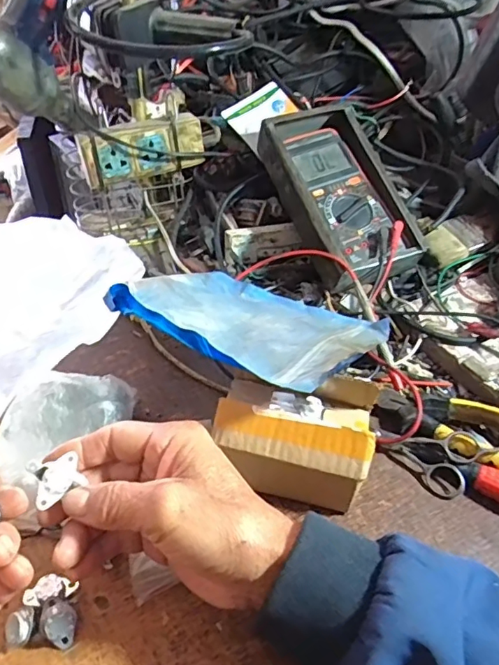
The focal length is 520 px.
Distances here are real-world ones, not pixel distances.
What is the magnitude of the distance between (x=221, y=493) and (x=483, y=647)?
14.7cm

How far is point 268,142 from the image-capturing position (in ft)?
1.949

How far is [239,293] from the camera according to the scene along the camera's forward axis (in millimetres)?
503

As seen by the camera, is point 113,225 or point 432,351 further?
point 113,225

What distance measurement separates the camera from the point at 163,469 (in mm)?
295

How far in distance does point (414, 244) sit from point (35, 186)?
98.0 cm

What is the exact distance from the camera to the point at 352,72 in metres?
0.856

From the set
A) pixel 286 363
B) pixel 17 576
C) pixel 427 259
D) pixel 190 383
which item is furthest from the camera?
pixel 427 259

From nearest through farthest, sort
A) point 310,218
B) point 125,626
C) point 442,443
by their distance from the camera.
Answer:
point 125,626
point 442,443
point 310,218

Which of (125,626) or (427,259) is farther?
(427,259)

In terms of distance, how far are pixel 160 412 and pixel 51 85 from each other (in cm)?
33.4

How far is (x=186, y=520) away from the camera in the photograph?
0.264m

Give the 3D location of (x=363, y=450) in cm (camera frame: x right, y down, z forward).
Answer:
(7.6, 7.8, 34.7)

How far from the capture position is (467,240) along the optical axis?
25.01 inches

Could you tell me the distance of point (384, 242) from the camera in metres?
0.548

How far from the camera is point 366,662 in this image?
23.8cm

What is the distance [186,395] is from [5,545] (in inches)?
8.84

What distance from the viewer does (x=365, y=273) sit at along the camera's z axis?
1.812 ft

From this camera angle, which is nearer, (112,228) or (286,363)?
(286,363)

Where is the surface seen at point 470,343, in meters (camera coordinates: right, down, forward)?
(0.207, 0.010, 0.489)

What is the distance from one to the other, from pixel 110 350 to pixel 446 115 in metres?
0.502

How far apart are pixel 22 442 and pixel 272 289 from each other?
12.22 inches

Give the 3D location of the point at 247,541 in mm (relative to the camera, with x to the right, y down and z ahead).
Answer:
(-1, 106, 264)
